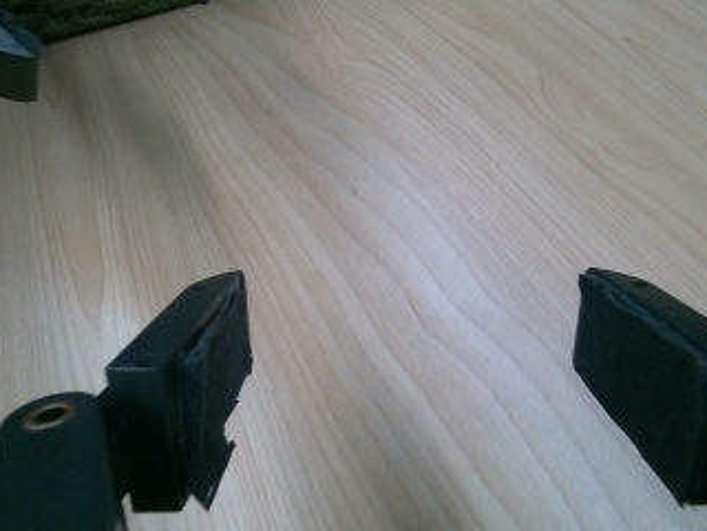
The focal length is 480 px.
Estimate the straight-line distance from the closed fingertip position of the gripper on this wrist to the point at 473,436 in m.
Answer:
0.065

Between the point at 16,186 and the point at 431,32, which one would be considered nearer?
the point at 16,186

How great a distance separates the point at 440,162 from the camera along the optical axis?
0.215 meters

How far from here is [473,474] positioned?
0.471 feet

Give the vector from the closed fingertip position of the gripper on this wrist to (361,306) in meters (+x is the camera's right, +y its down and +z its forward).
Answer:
(-0.010, 0.009, 0.066)

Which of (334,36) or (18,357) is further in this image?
(334,36)

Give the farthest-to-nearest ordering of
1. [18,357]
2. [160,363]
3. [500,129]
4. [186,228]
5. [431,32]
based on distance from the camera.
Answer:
[431,32], [500,129], [186,228], [18,357], [160,363]

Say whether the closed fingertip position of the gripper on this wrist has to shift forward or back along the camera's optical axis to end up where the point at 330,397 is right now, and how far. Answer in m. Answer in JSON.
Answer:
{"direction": "forward", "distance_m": 0.048}

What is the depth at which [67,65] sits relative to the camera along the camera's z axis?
0.273m

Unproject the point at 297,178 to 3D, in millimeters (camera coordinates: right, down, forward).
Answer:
(-25, -39, 215)

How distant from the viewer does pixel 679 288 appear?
0.567 feet

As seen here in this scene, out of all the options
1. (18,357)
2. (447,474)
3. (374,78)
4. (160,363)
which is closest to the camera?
(160,363)

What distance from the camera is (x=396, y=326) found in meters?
0.172

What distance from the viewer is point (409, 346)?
0.549 ft

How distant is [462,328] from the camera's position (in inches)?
6.69

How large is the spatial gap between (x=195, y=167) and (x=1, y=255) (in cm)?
8.6

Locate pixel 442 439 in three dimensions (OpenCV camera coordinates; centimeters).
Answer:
(2.8, 5.5, 15.0)

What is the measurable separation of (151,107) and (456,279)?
180 millimetres

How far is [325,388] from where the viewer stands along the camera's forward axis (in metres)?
0.161

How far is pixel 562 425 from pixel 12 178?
253mm

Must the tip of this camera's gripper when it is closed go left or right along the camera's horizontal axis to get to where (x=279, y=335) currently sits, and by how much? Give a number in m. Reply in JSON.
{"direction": "left", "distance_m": 0.040}

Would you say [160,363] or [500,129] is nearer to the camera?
[160,363]

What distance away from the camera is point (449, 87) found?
24.4 cm

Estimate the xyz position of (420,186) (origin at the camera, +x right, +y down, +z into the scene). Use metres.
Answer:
(0.029, -0.034, 0.208)
